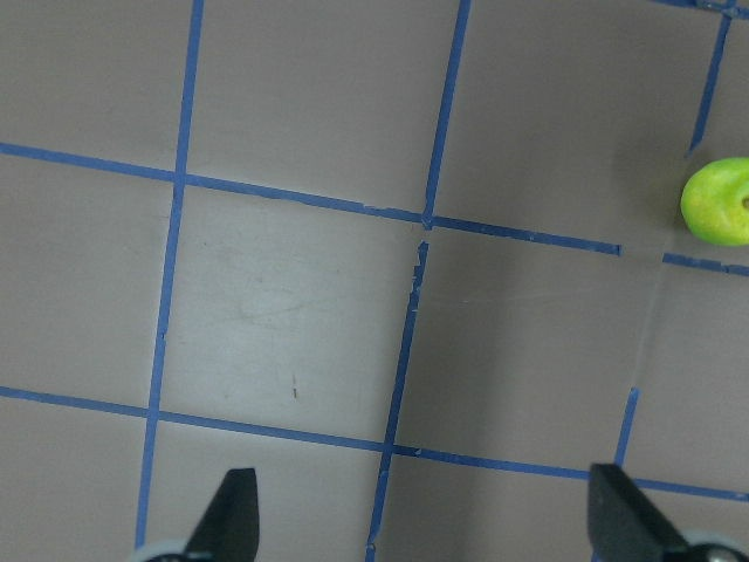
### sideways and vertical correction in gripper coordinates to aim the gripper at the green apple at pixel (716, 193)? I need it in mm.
Right: 279 mm; up: 99 mm.

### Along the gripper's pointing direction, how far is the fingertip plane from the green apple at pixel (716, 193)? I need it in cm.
Around 32.4 cm.

